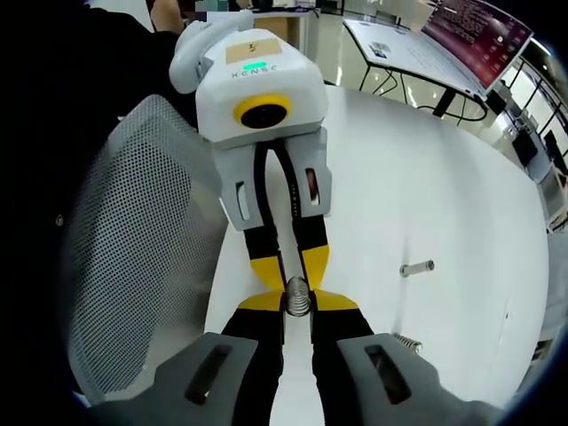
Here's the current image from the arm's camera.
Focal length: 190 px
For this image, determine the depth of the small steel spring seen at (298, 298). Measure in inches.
4 inches
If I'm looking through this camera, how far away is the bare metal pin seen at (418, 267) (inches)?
7 inches
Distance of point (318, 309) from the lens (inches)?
3 inches
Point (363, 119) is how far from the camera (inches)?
12 inches
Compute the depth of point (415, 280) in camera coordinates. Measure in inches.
8 inches
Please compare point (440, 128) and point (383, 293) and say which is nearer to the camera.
Point (383, 293)
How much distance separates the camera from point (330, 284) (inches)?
8 inches
